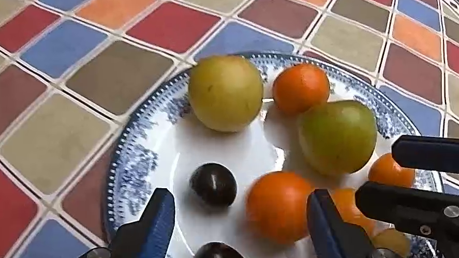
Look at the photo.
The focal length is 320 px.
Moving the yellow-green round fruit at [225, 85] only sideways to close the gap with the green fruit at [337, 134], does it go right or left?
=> Right.
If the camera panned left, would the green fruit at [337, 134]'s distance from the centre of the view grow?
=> Yes.
